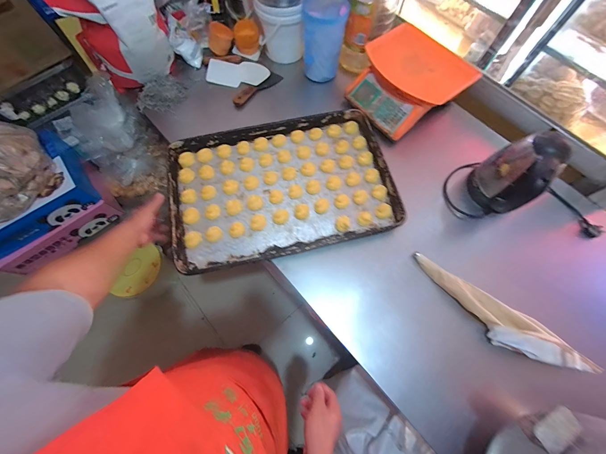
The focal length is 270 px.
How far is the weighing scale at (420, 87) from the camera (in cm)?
80.1
